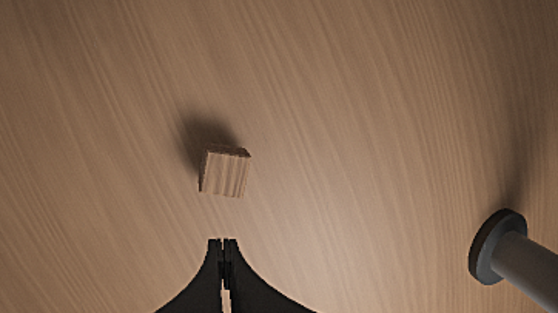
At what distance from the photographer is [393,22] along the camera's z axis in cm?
29.2

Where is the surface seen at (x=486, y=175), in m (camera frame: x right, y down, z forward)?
(0.227, 0.024, 0.355)

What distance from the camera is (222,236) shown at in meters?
0.297

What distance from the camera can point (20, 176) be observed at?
24.4 centimetres

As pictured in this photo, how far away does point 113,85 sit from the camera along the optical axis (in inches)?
9.80

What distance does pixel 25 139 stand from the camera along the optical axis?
239mm

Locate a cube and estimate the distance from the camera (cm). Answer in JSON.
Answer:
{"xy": [224, 170], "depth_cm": 25.2}

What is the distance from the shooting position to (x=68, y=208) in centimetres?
26.0

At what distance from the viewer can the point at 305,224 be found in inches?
12.28

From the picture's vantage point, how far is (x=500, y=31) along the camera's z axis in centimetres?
32.5
